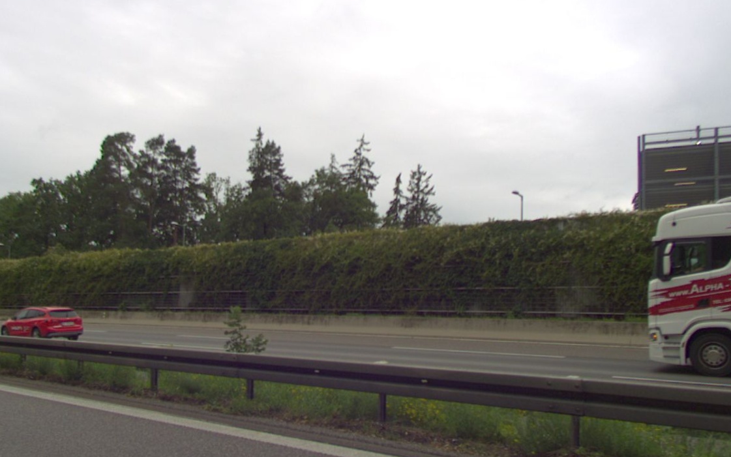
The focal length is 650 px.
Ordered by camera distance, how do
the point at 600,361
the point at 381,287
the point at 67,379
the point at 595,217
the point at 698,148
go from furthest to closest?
the point at 698,148, the point at 381,287, the point at 595,217, the point at 600,361, the point at 67,379

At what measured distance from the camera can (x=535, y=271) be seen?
27.6 m

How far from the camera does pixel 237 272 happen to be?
37439 millimetres

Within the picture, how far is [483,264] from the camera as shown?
2872cm

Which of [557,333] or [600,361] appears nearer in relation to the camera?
[600,361]

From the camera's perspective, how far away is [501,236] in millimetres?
28836

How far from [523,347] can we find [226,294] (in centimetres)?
1942

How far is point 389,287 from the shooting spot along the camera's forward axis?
31692mm

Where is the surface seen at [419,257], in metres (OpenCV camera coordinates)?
(2.45, 1.31, 30.48)

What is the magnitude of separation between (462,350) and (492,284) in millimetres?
5756

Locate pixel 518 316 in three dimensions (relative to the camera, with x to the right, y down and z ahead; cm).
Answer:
(629, 359, 2779)

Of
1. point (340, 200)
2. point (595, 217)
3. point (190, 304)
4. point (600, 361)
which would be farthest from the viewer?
point (340, 200)

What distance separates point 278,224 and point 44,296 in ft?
75.9

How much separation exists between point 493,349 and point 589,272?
5.30 meters

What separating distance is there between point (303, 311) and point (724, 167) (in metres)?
38.3

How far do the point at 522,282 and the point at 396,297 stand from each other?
616 centimetres

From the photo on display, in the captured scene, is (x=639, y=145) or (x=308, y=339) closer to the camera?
(x=308, y=339)

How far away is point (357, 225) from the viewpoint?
248 ft

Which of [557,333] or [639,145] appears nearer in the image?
[557,333]

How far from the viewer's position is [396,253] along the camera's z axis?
3137 cm

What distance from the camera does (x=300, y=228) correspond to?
69.3 metres

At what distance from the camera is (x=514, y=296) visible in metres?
28.3

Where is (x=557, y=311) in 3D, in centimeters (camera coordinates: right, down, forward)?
(769, 333, 2712)
